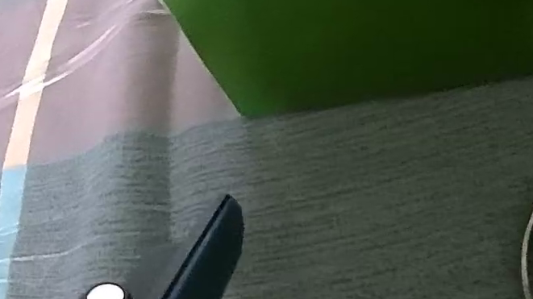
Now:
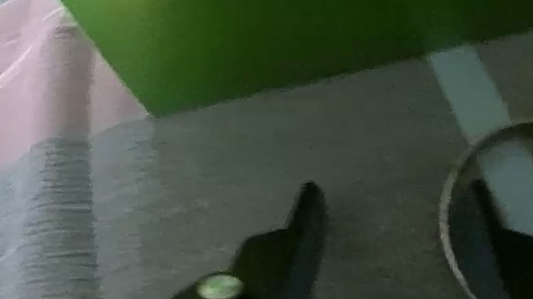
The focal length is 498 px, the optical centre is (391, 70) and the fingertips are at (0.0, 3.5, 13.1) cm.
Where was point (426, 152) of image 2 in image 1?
out of view
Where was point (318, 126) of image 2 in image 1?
[426, 143]
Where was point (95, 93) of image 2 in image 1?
[179, 87]
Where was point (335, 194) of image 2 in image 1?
[445, 218]
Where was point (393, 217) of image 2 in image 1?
[504, 246]
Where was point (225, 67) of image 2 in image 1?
[325, 72]
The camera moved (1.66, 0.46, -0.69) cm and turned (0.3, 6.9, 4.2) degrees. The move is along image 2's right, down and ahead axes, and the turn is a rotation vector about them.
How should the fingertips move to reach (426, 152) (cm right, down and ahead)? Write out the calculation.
Same point in image 1: out of view, so can't triangulate
Estimated depth ≈ 14.0 cm
Right of the camera = (x - centre x) * depth / focal length = (426 - 391) * 14.0 / 498 = 1.0 cm
Down from the camera = (y - centre y) * depth / focal length = (152 - 70) * 14.0 / 498 = 2.3 cm
From the fingertips = (right, down, depth) - fingertips = (1.0, 2.3, 14.0) - (0.0, 3.5, 13.1) = (1.0, -1.2, 0.9) cm
Would the fingertips close on that exact spot? maybe
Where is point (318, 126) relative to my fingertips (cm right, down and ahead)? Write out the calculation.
Same point in image 1: (426, 143)
Lens distortion: small
With the camera's turn undone = (426, 143) rotated by (-0.3, -6.9, -4.2) degrees = (371, 145)
Disparity in x = 371 - 318 = 53 px
Pixels from centre = 371 - 391 = -20 px
Depth = (focal length * move right - pixels from centre * move ahead) / disparity = (498 * 1.66 - (-20) * (-0.69)) / 53 = (826.68 - 13.8) / 53 = 812.88 / 53 = 15.3 cm
Right of the camera = (x - centre x) * depth / focal length = (318 - 391) * 15.3 / 498 = -2.2 cm
Down from the camera = (y - centre y) * depth / focal length = (126 - 70) * 15.3 / 498 = 1.7 cm
From the fingertips = (right, down, depth) - fingertips = (-2.2, 1.7, 15.3) - (0.0, 3.5, 13.1) = (-2.2, -1.8, 2.2) cm
Would the fingertips close on that exact spot? no
